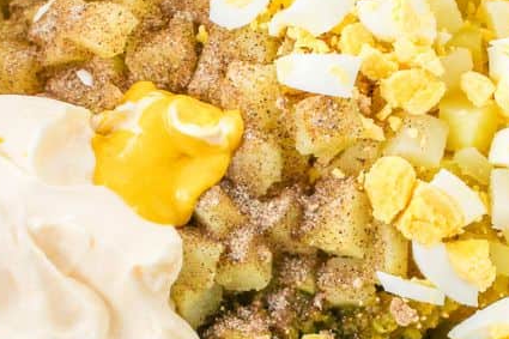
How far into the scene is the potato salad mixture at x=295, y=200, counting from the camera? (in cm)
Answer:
approx. 46.8 centimeters
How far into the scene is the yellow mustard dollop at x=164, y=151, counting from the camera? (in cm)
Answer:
approx. 46.7 centimeters
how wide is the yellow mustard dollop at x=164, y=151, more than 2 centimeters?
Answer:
yes
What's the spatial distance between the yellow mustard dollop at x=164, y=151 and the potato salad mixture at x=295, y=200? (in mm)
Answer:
approx. 34 millimeters
